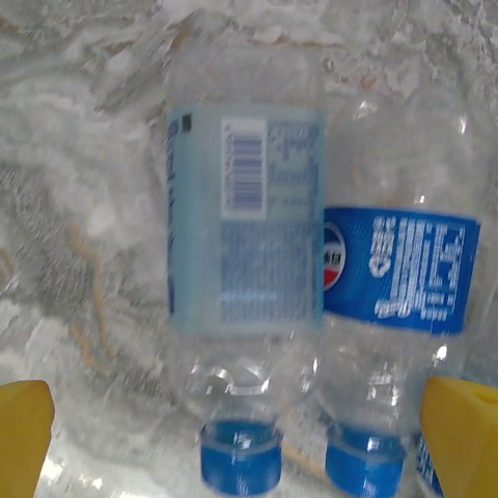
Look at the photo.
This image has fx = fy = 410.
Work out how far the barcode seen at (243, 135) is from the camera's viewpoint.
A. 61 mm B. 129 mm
B
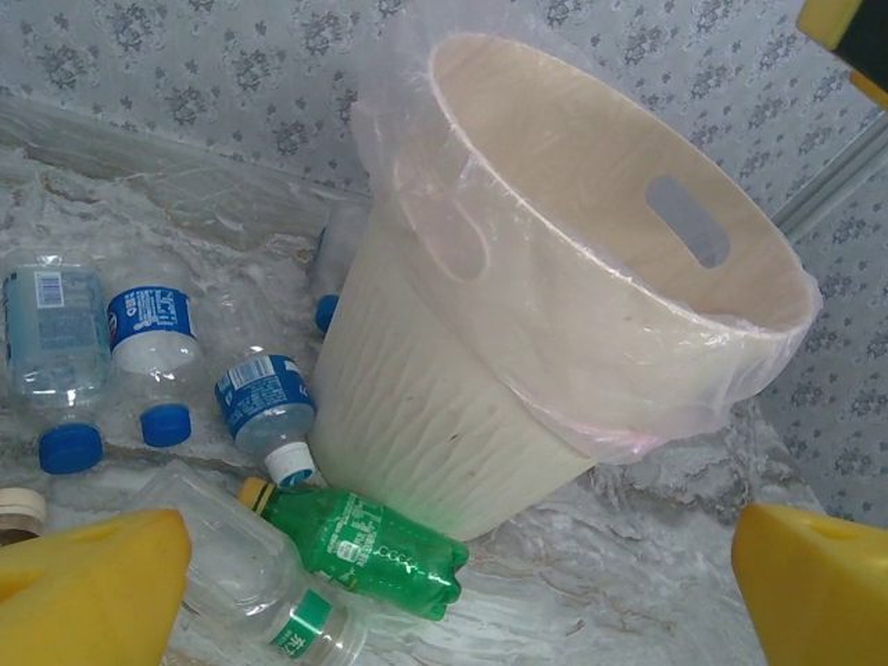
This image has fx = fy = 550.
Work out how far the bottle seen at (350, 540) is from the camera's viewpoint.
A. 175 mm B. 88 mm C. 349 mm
C
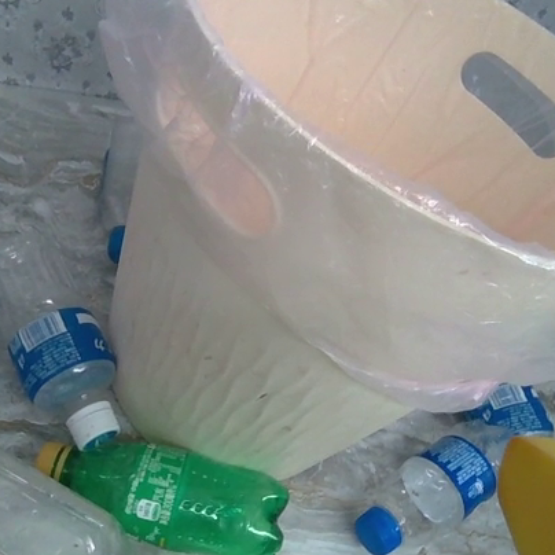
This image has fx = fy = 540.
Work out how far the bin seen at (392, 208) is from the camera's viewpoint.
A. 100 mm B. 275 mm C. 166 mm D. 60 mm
C
